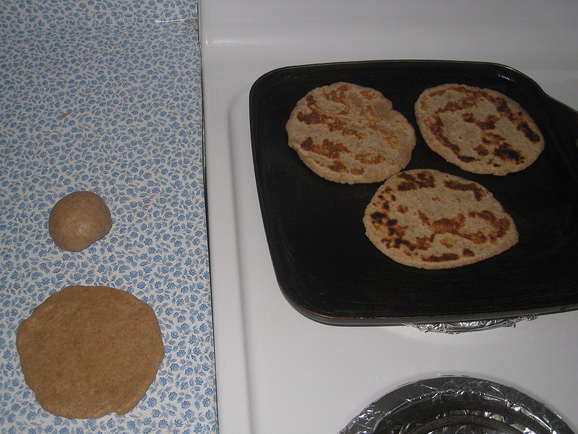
The range from the camera to the uncooked tortilla dough at (x=90, y=352) is 466 millimetres.
From the lens, the browned flatbread at (x=437, y=221) is about 517 millimetres away.
The estimated depth of the spot at (x=53, y=141) from the camera is 576 millimetres.
